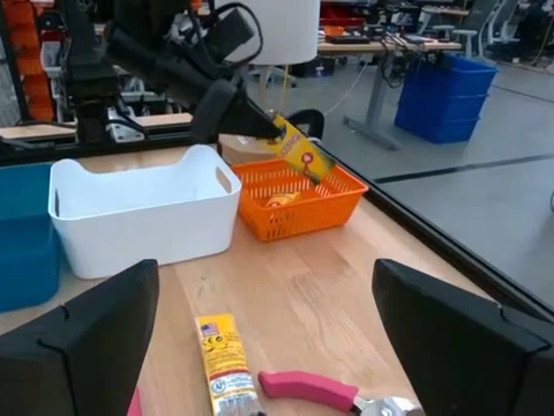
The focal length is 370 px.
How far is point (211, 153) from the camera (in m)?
0.476
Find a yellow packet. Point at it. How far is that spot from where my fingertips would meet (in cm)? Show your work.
Where the fingertips would meet: pixel (266, 272), depth ≈ 10.9 cm
Yellow packet: pixel (233, 396), depth ≈ 26.9 cm
Forward = object depth − fingertip depth = 26.9 − 10.9 = 16.0 cm
Right of the fingertips ≈ -0.8 cm
Down from the fingertips ≈ 11.7 cm
Total distance = √(forward² + right² + down²) = √(16.0² + (-0.8)² + 11.7²) = 19.8 cm
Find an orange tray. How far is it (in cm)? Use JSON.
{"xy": [326, 203], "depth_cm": 44.7}
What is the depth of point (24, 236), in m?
0.444
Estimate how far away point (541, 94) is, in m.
4.379
